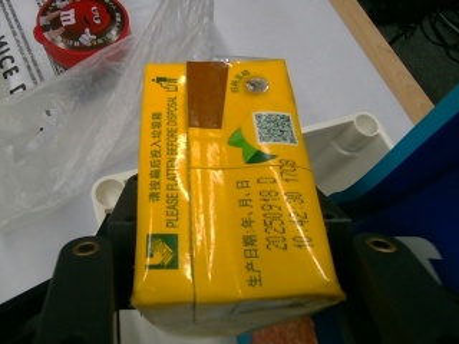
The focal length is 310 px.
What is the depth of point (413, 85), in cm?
36.8
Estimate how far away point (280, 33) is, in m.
0.347
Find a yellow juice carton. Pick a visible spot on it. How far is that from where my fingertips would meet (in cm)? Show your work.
Where the fingertips would meet: at (213, 196), depth ≈ 11.2 cm
Yellow juice carton: at (234, 273), depth ≈ 6.7 cm
Ahead = object depth − fingertip depth = 6.7 − 11.2 = -4.5 cm
Right of the fingertips ≈ 0.1 cm
Down from the fingertips ≈ 1.3 cm
Total distance = √(ahead² + right² + down²) = √((-4.5)² + 0.1² + 1.3²) = 4.7 cm
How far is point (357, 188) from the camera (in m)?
0.111
